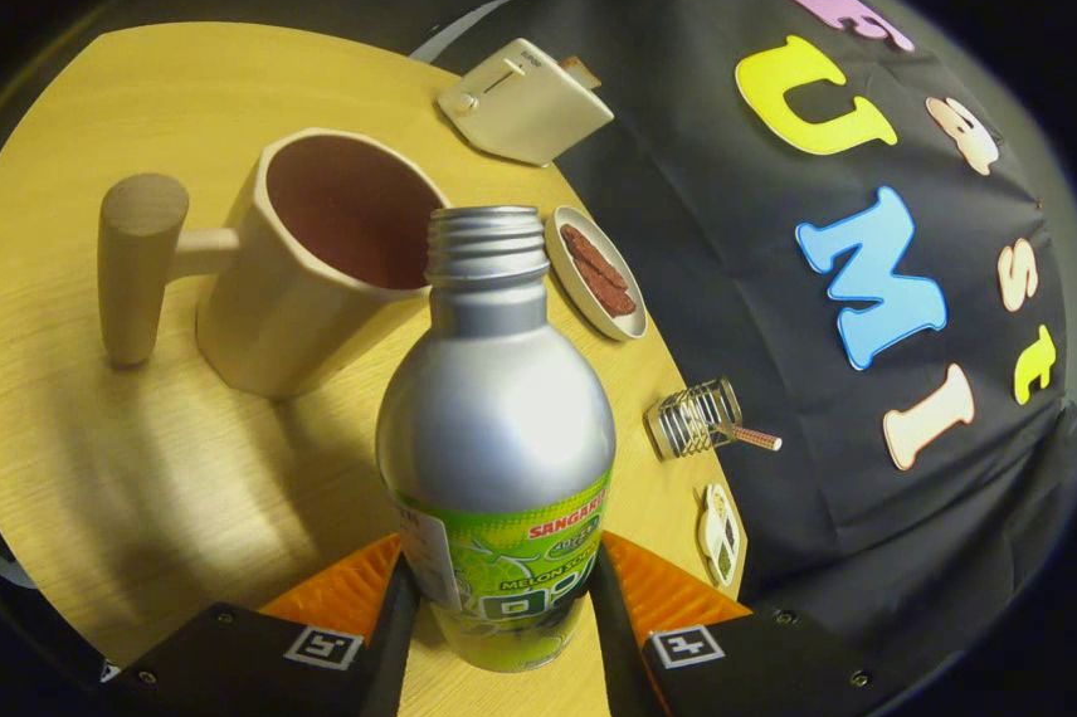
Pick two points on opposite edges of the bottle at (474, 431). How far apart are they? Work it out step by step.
Physical size ≈ 5.7 cm
Endpoints: (378, 416), (613, 455)
Size in pixels = sqrt((613 - 378)^2 + (455 - 416)^2) = 238 px
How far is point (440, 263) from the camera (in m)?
0.09
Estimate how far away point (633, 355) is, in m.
0.51
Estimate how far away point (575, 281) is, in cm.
43.7
